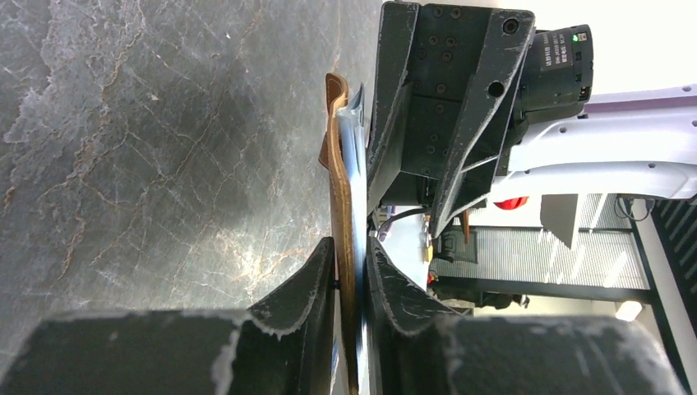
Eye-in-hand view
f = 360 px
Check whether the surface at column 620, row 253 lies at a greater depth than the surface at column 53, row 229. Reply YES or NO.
YES
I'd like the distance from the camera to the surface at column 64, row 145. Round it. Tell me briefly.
Around 13 centimetres.
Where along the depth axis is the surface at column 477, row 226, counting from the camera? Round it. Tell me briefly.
Maybe 429 centimetres.
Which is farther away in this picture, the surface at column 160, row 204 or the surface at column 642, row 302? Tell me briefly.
The surface at column 642, row 302, by depth.
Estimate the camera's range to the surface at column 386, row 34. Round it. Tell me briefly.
About 20 centimetres from the camera.
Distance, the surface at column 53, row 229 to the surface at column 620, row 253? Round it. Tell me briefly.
Somewhere around 503 centimetres.
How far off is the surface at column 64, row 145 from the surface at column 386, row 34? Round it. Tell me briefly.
Just about 16 centimetres.
